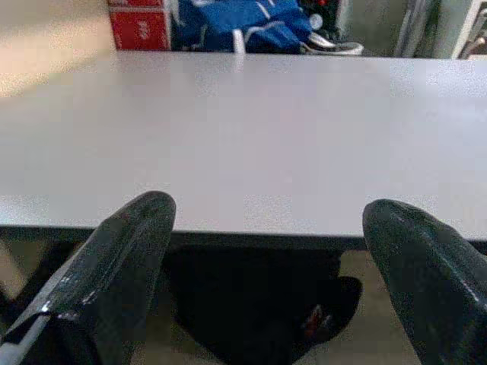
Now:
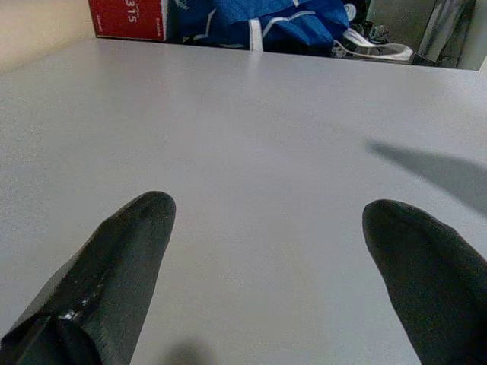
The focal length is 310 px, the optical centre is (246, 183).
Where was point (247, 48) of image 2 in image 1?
[232, 51]
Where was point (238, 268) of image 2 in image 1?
[215, 146]
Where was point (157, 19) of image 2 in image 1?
[163, 34]
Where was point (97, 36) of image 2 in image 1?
[117, 50]
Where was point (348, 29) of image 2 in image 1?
[312, 33]
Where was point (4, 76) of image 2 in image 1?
[63, 78]
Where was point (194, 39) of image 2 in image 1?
[192, 47]
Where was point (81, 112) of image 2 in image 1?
[121, 94]
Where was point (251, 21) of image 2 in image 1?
[234, 31]
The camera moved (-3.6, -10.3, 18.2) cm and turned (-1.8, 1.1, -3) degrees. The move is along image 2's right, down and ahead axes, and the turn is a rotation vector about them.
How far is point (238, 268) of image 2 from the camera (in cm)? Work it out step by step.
Same point in image 1: (215, 146)
Lens distortion: small
Without the rotation = (215, 146) rotated by (1.8, -1.1, 3) degrees = (211, 134)
Parallax in y = 134 - 268 = -134 px
Pixels from centre = 134 - 183 = -49 px
Depth = (focal length * move down - pixels from centre * move ahead) / parallax = (310 * (-10.3) - (-49) * 18.2) / (-134) = (-3193 - (-891.8)) / (-134) = -2301.2 / (-134) = 17.2 cm
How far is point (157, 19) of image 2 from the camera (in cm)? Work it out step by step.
Same point in image 1: (163, 34)
Lens distortion: small
Without the rotation = (163, 34) rotated by (1.8, -1.1, 3) degrees = (164, 17)
Parallax in x = 164 - 157 = 7 px, too small to triangulate
Estimated depth ≈ 65.8 cm
